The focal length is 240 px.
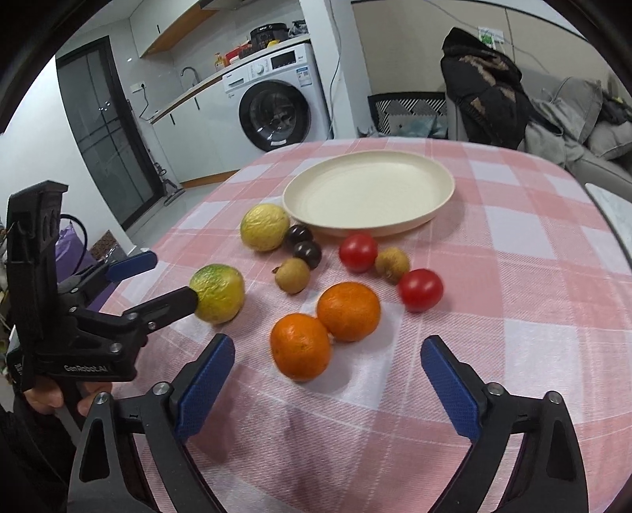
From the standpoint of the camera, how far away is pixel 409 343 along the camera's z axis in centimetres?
14.4

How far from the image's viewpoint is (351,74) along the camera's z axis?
3.218 ft

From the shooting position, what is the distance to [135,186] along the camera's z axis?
1.638m

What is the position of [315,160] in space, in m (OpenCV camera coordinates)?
(-0.022, -0.205, 0.407)

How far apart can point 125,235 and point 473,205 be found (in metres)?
1.757

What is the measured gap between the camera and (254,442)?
0.381ft

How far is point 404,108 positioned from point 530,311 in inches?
66.00

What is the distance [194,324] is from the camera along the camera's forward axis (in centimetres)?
19.5

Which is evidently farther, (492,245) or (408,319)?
(492,245)

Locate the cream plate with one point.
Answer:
[435, 205]

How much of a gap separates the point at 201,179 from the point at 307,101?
133.9 cm

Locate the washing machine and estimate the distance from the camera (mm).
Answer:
(277, 103), 1268 mm

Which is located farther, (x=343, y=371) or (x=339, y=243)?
(x=339, y=243)

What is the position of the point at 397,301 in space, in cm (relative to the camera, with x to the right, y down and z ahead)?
(5.0, 2.0, 16.8)

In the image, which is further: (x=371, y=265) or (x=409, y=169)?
(x=409, y=169)

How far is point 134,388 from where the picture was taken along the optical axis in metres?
0.153

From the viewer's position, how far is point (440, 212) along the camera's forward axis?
0.229m

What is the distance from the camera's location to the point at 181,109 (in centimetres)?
134.1
